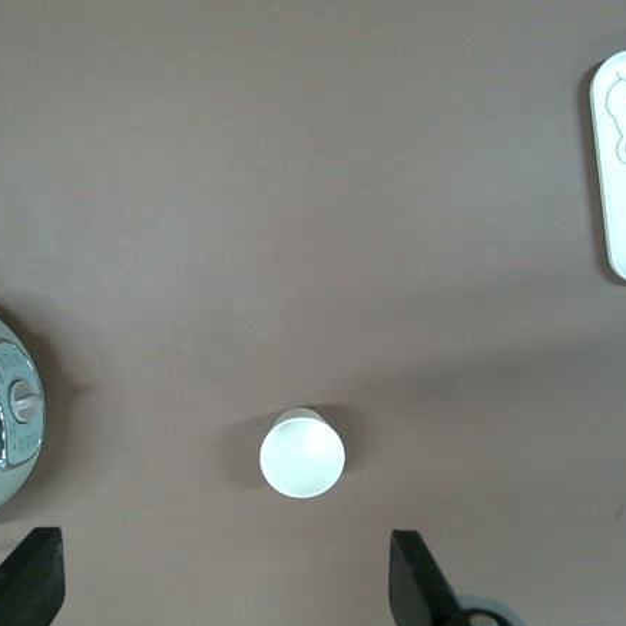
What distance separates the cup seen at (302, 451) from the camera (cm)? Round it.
It's 50 centimeters away.

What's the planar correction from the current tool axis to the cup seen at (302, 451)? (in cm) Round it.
You'd move 5 centimeters to the right and 6 centimeters down.

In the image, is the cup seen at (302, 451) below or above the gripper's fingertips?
In the image, the cup seen at (302, 451) is above the gripper's fingertips.

